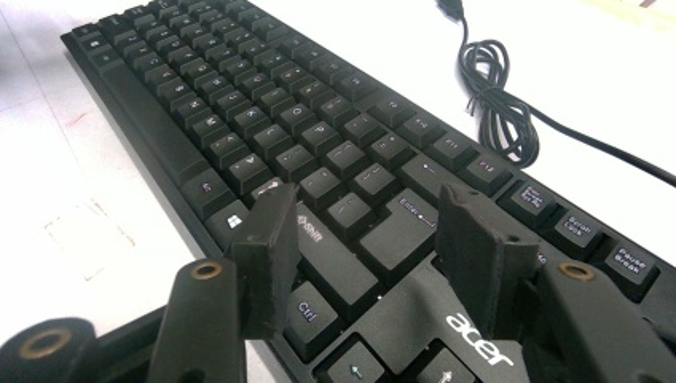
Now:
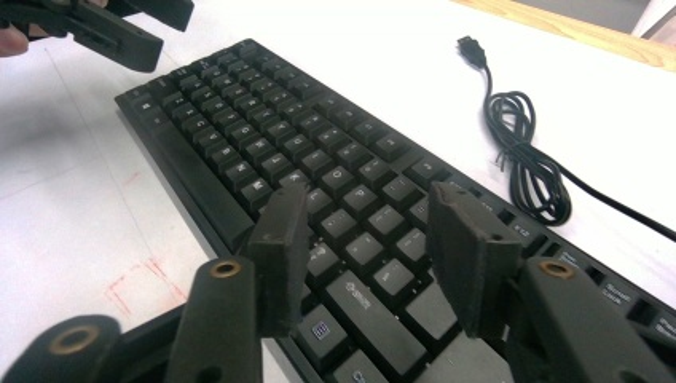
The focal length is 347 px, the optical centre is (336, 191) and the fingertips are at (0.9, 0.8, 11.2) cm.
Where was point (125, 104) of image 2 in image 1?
[72, 42]
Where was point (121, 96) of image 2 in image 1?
[69, 34]
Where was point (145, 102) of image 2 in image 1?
[94, 40]
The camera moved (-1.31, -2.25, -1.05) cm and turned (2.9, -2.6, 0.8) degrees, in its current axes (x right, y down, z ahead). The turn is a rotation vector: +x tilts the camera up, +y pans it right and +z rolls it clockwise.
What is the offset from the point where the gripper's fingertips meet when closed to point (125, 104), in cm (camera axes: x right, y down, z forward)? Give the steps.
Match in image 1: (72, 42)
Lens distortion: small
With the camera's turn undone = (72, 42) rotated by (-2.9, 2.6, -0.8) degrees = (99, 70)
Disparity in y = 70 - 104 = -34 px
Pixels from centre = 70 - 191 = -121 px
Depth = (focal length × move down - pixels from centre × move ahead) / disparity = (347 × (-2.25) - (-121) × (-1.05)) / (-34) = (-780.75 - 127.05) / (-34) = -907.8 / (-34) = 26.7 cm
Right of the camera ≈ -16.4 cm
Down from the camera ≈ -6.8 cm
From the fingertips = (right, down, depth) - fingertips = (-16.4, -6.8, 26.7) - (0.9, 0.8, 11.2) = (-17.3, -7.6, 15.5) cm
Between the fingers? no
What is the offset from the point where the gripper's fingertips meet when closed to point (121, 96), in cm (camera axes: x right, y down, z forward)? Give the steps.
Match in image 1: (69, 34)
Lens distortion: small
With the camera's turn undone = (69, 34) rotated by (-2.9, 2.6, -0.8) degrees = (96, 63)
Disparity in y = 63 - 96 = -33 px
Pixels from centre = 63 - 191 = -128 px
Depth = (focal length × move down - pixels from centre × move ahead) / disparity = (347 × (-2.25) - (-128) × (-1.05)) / (-33) = (-780.75 - 134.4) / (-33) = -915.15 / (-33) = 27.7 cm
Right of the camera ≈ -17.3 cm
Down from the camera ≈ -7.7 cm
From the fingertips = (right, down, depth) - fingertips = (-17.3, -7.7, 27.7) - (0.9, 0.8, 11.2) = (-18.2, -8.5, 16.5) cm
Between the fingers? no
